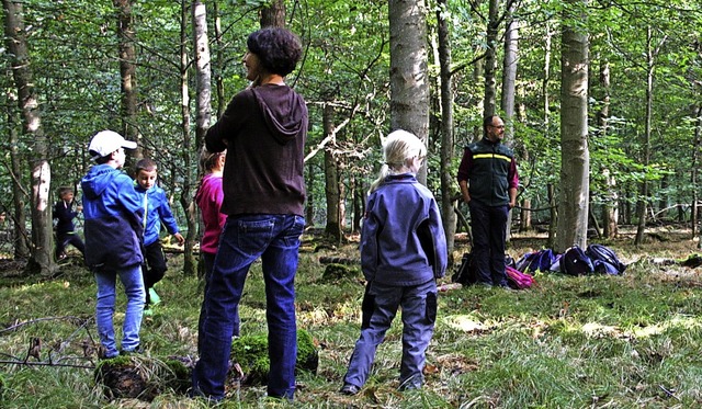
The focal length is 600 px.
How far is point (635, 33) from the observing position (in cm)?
1120

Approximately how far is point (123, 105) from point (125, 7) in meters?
1.79

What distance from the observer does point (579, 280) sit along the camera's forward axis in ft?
26.3

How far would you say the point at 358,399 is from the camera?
330cm

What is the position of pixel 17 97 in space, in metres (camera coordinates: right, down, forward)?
(-6.03, -1.94, 10.78)

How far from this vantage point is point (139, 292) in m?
4.39

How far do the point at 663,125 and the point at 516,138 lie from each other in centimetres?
900

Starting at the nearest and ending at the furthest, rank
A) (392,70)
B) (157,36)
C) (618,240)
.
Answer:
1. (392,70)
2. (157,36)
3. (618,240)

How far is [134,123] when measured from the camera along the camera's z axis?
9703mm

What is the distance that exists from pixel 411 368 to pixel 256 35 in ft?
6.91

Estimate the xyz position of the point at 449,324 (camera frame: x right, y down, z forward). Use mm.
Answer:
(892, 1087, 5430)

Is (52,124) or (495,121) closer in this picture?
(495,121)

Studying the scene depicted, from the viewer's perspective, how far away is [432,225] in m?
3.64

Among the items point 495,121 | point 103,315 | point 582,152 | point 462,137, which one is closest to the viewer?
point 103,315

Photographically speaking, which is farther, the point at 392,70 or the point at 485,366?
the point at 392,70

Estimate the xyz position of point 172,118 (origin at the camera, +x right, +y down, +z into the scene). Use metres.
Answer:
(-4.48, -2.15, 15.03)

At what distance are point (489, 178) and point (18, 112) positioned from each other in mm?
7607

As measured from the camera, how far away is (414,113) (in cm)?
596

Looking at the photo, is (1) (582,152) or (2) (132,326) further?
(1) (582,152)

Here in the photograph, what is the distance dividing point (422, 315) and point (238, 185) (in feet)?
4.55

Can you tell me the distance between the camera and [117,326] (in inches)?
227

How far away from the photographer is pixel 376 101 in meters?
12.4

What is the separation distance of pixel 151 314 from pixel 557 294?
4.42m
